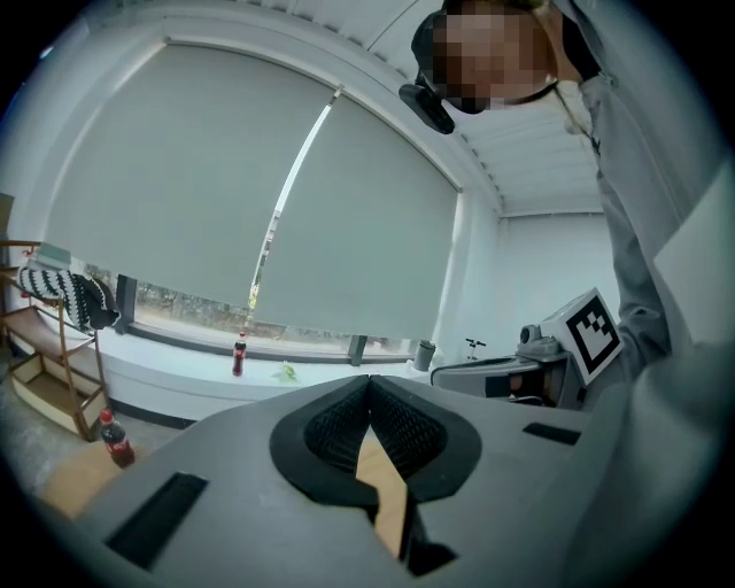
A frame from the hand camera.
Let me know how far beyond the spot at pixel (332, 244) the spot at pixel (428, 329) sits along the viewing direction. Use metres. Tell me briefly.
0.736 m, approximately.
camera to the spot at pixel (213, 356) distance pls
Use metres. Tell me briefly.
Depth: 0.833 m.
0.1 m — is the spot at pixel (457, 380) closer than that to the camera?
No.
